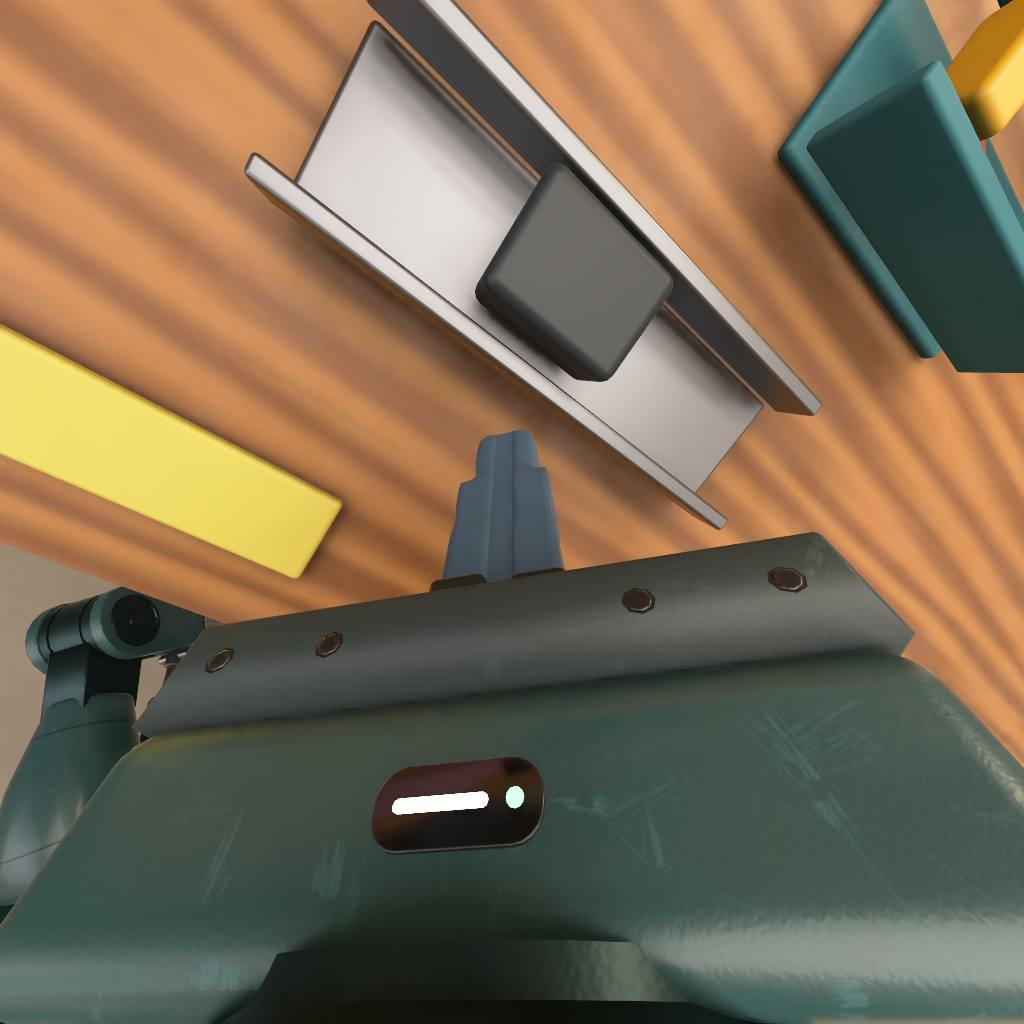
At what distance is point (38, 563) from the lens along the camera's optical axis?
0.897 meters

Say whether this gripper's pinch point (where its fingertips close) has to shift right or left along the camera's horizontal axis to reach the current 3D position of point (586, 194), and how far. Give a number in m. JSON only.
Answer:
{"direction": "right", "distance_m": 0.025}

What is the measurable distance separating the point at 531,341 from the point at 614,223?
0.048 m

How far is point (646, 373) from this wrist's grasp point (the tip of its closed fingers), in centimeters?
9.9

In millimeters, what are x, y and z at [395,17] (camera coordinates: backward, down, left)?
(-129, -161, 38)

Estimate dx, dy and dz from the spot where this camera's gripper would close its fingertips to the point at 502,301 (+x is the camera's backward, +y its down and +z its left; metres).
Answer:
(0.014, -0.052, 0.003)

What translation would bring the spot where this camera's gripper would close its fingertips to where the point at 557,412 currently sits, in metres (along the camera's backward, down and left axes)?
(-0.025, -0.023, -0.021)

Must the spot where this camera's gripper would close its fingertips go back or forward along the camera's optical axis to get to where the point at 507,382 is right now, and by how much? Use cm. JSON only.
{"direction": "forward", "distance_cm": 5.0}

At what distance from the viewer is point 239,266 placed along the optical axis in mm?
164

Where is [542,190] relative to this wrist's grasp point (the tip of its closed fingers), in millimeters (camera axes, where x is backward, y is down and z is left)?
(25, -81, -10)

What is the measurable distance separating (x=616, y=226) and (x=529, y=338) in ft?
0.154

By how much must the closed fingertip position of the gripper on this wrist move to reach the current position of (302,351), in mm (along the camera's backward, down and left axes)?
(-28, -51, 94)

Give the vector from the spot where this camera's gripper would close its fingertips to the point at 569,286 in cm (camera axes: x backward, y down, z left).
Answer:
(1.5, -5.6, -2.1)

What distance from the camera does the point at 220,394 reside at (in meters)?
0.179

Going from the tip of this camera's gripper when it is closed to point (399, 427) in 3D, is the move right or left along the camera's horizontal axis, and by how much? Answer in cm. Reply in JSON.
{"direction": "left", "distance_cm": 5.6}

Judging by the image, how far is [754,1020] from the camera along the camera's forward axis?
0.031m

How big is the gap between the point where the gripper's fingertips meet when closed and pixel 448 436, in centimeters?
6.5

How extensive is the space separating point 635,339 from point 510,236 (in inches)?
2.23

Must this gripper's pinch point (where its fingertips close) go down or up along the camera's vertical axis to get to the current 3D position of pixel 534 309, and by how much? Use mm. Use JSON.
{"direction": "up", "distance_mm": 49}

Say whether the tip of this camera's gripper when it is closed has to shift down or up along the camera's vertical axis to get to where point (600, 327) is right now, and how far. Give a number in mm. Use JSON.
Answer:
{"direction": "up", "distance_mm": 45}
